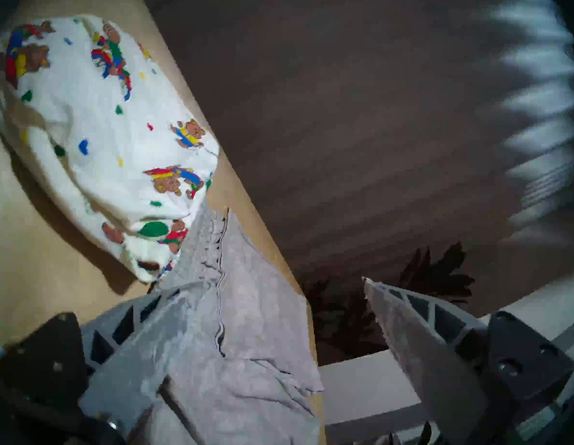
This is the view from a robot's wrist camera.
[INFO] camera range to the surface at column 288, row 109 (m): 0.913
[INFO] camera range to the surface at column 437, row 88 (m): 0.875
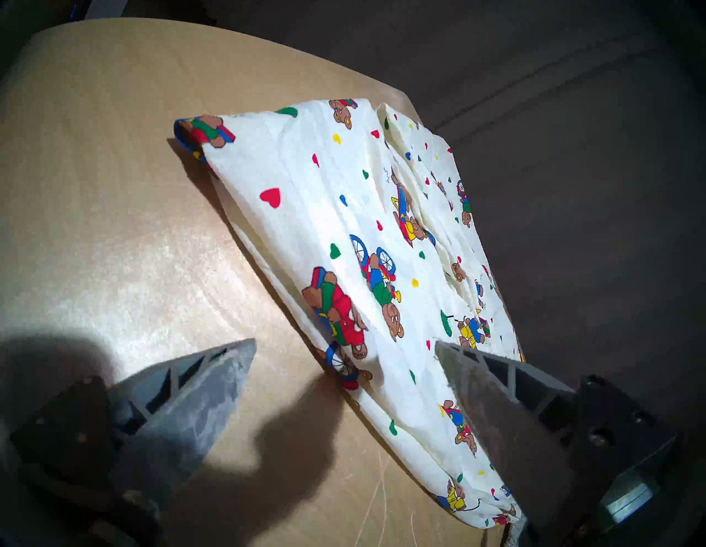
[INFO] camera range to the surface at column 319, row 348 (m): 0.136
[INFO] camera range to the surface at column 458, row 247 (m): 0.358
